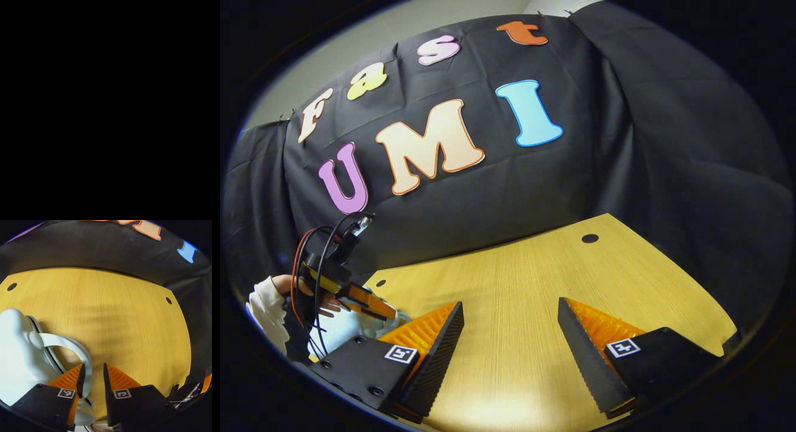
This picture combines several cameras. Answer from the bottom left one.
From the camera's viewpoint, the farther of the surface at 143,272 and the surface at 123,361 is the surface at 143,272.
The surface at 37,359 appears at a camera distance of 0.116 m.
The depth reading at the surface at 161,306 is 0.429 m.
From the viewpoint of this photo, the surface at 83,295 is 0.317 m away.
